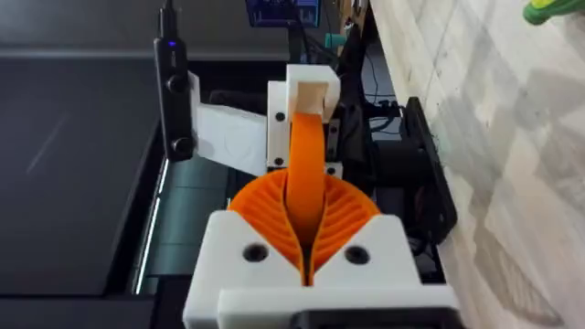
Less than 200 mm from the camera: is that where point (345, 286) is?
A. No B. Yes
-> B.
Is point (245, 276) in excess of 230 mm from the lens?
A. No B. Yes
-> A.
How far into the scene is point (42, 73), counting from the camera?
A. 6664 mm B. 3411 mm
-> B.
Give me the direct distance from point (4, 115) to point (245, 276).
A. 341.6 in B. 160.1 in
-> B.
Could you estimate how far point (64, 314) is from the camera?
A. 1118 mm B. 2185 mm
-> B.
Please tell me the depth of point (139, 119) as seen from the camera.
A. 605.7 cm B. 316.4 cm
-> B.
